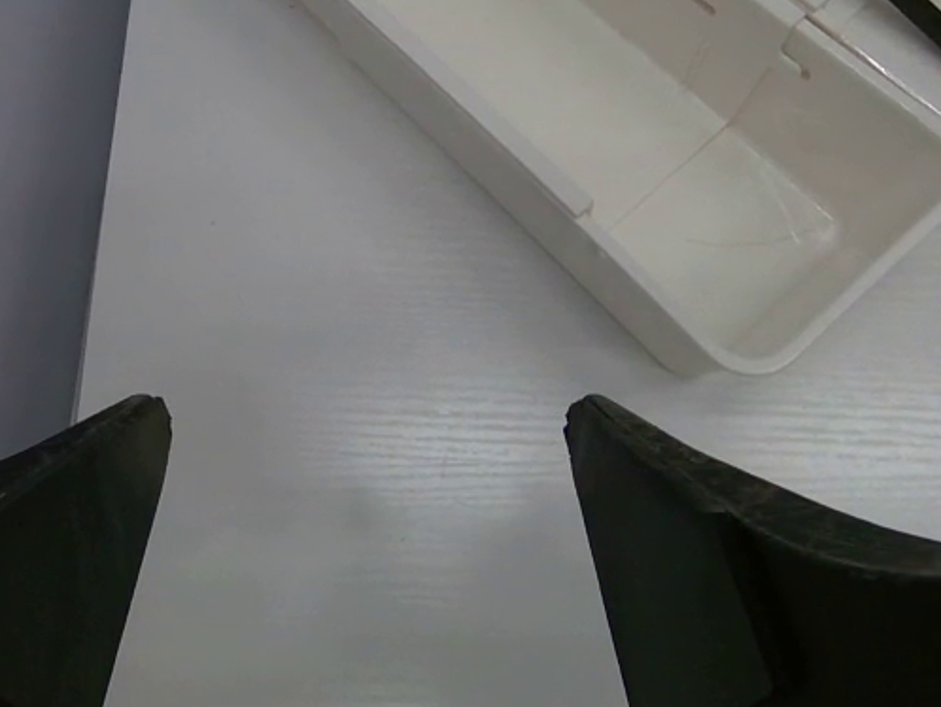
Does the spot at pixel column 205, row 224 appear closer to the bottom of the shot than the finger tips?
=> No
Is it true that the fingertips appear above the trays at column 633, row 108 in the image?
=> No
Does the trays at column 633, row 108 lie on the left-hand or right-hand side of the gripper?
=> Right
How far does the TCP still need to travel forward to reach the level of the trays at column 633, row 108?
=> 162 mm
